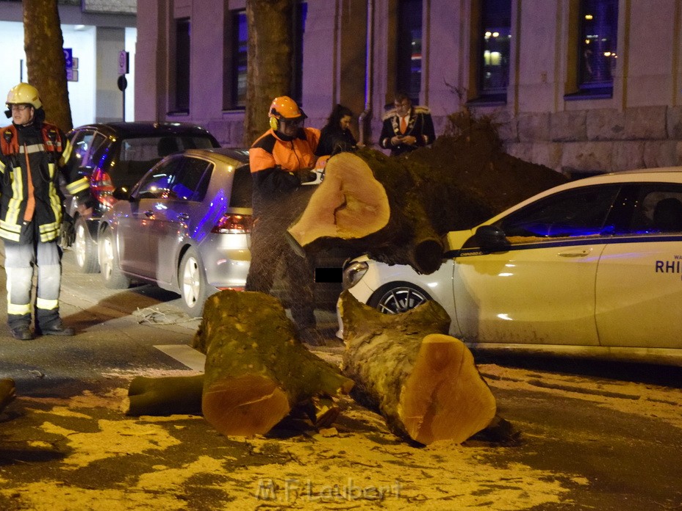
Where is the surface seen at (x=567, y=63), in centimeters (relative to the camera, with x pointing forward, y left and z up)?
(1701, -360, 305)

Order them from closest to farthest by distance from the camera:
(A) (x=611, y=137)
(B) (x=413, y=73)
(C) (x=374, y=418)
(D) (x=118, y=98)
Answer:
(C) (x=374, y=418)
(A) (x=611, y=137)
(B) (x=413, y=73)
(D) (x=118, y=98)

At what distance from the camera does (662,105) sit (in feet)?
50.7

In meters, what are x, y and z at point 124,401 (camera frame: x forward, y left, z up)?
(6.34, 1.29, -0.87)

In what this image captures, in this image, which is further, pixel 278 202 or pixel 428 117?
pixel 428 117

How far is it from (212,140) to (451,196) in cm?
598

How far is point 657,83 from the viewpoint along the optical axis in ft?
51.0

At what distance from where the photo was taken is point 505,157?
1374 centimetres

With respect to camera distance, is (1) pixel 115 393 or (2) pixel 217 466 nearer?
(2) pixel 217 466

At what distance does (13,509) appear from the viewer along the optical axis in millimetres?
4706

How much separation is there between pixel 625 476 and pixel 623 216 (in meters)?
2.65

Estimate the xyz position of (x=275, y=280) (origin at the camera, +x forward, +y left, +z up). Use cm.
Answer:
(903, 55, -21)

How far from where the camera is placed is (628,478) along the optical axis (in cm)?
560

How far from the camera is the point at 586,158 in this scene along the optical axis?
54.2ft

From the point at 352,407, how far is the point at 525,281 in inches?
72.2

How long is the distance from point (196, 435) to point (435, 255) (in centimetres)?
258

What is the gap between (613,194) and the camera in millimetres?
7903

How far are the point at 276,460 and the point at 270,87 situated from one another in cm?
927

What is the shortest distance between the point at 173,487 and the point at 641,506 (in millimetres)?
2251

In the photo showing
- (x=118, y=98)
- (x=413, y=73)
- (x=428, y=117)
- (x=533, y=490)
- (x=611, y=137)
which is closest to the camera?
(x=533, y=490)

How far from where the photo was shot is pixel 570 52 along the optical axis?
16997mm

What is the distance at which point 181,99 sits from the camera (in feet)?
94.5
